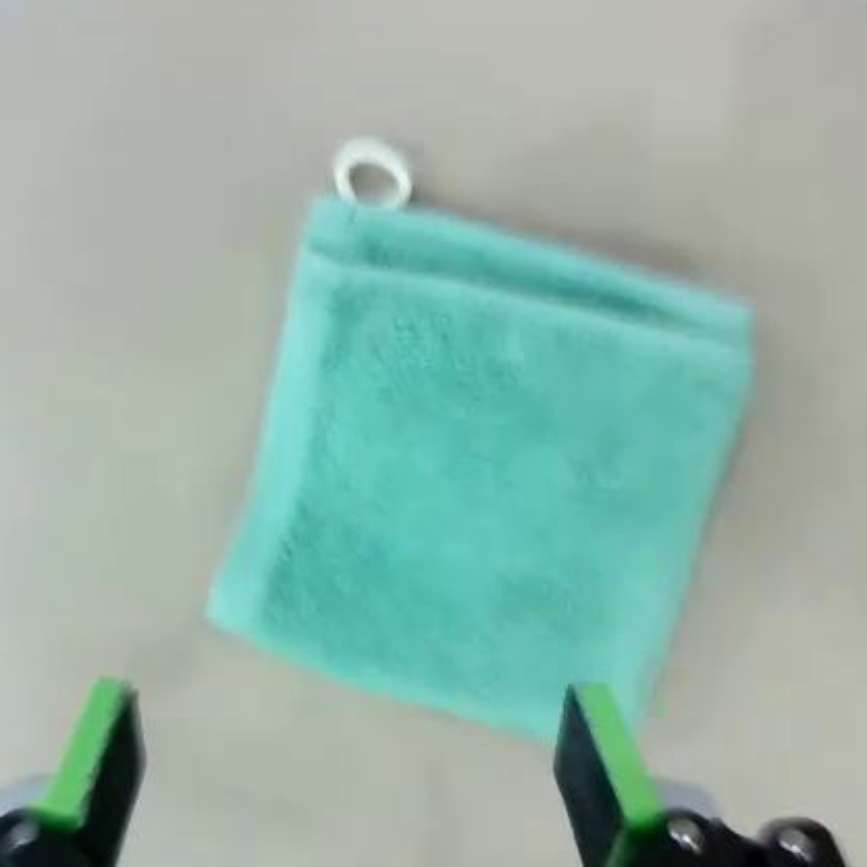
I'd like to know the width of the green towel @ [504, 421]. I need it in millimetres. Around 163mm.
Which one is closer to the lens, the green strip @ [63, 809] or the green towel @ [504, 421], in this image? The green strip.
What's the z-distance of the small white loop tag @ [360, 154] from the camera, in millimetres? Around 262mm.
